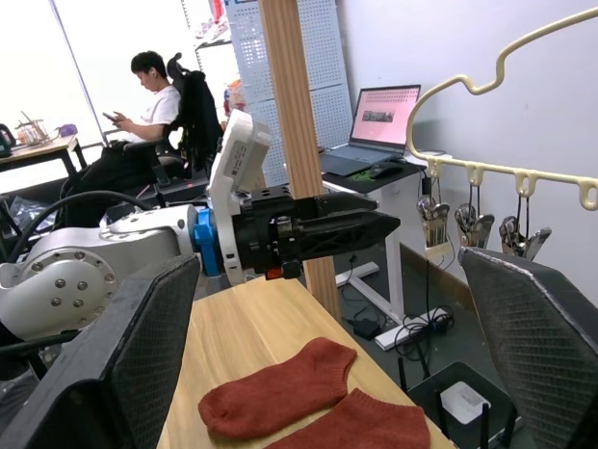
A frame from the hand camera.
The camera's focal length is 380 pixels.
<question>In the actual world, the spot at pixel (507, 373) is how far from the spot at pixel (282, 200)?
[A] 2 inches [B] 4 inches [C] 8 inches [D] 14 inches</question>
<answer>C</answer>
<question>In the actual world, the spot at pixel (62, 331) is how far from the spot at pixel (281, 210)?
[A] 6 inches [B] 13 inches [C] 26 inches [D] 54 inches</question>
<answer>A</answer>
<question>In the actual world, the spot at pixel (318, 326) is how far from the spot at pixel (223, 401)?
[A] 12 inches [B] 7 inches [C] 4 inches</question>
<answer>B</answer>
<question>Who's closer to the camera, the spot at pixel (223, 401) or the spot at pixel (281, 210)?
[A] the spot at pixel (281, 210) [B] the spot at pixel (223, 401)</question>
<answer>A</answer>
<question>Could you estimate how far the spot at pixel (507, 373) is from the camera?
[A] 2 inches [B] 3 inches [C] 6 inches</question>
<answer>B</answer>
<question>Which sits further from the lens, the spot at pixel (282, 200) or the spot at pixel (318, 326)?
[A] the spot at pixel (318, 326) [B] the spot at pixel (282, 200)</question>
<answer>A</answer>
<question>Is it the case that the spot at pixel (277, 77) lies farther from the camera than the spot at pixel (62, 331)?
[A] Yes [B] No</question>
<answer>A</answer>
